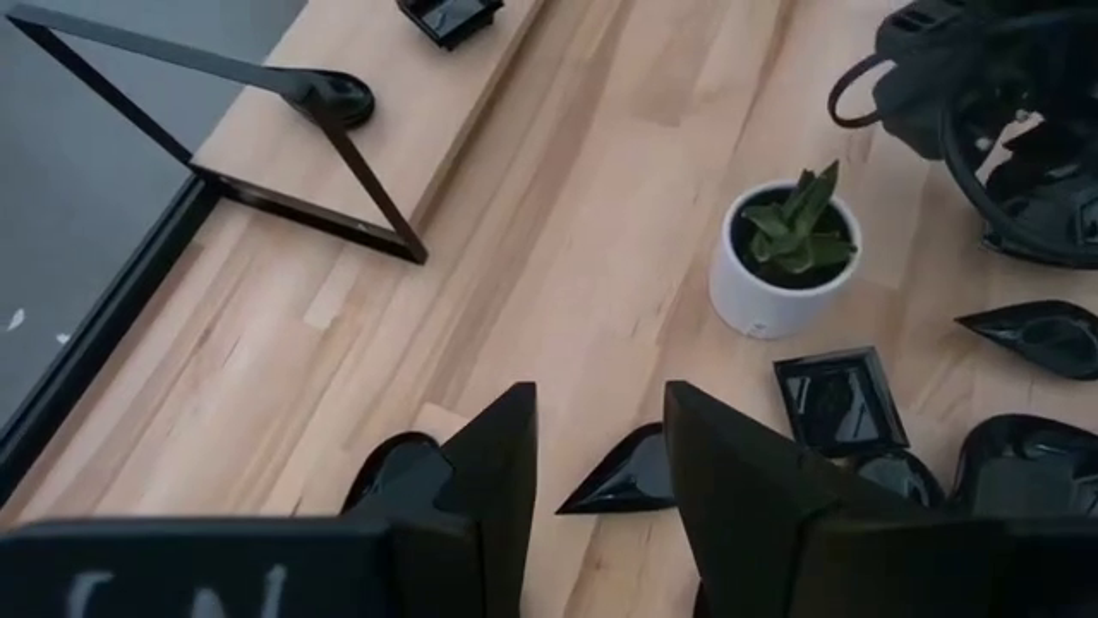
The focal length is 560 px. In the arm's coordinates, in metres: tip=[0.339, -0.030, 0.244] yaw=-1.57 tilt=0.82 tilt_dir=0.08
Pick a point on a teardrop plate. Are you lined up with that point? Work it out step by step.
Teardrop plate: at (621, 484)
Spot straight below the gripper: (609, 534)
Offset right in the image ≈ 0.009 m
Offset up in the image ≈ 0.026 m
Image right, in the arm's axes = (cos(yaw), sin(yaw)) = (cos(-1.57), sin(-1.57)) = (0.001, -1.000)
Image up, in the arm's axes = (-sin(yaw), cos(yaw)) = (1.000, 0.001)
Move = offset right * image right + offset up * image up = 0.009 * (0.001, -1.000) + 0.026 * (1.000, 0.001) = (0.026, -0.009) m
Goal = tip + move = (0.339, -0.030) + (0.026, -0.009) = (0.365, -0.039) m
Distance to move = sqrt(0.026^2 + (-0.009)^2) = 0.028 m
Lined up (within 0.02 m)? 0.028 >= 0.02, so no
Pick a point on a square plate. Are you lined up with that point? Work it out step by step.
Square plate: at (831, 390)
Spot straight below the gripper: (609, 534)
Offset right in the image ≈ 0.140 m
Offset up in the image ≈ 0.079 m
Image right, in the arm's axes = (cos(yaw), sin(yaw)) = (cos(-1.57), sin(-1.57)) = (0.001, -1.000)
Image up, in the arm's axes = (-sin(yaw), cos(yaw)) = (1.000, 0.001)
Move = offset right * image right + offset up * image up = 0.140 * (0.001, -1.000) + 0.079 * (1.000, 0.001) = (0.079, -0.140) m
Goal = tip + move = (0.339, -0.030) + (0.079, -0.140) = (0.418, -0.170) m
Distance to move = sqrt(0.079^2 + (-0.140)^2) = 0.161 m
Lined up (within 0.02 m)? 0.161 >= 0.02, so no
